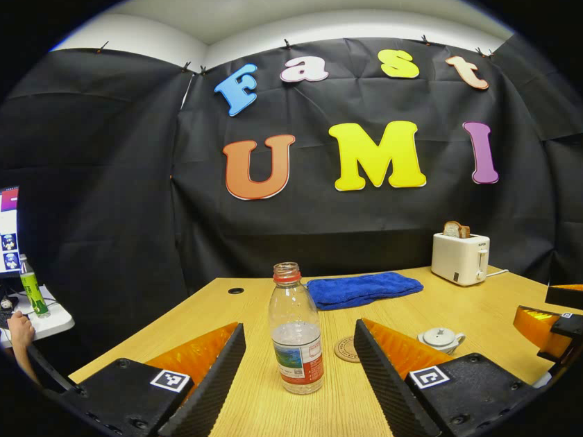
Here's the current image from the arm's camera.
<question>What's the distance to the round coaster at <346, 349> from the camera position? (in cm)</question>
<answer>31.3 cm.</answer>
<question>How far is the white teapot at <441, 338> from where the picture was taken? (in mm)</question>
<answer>That's 212 mm.</answer>
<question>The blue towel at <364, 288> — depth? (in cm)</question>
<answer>53.3 cm or so.</answer>
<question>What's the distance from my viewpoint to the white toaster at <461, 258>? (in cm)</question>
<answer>Depth: 49.3 cm.</answer>
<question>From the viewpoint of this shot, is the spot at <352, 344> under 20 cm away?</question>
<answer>no</answer>
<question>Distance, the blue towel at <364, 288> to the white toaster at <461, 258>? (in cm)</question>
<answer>My estimate is 31.9 cm.</answer>
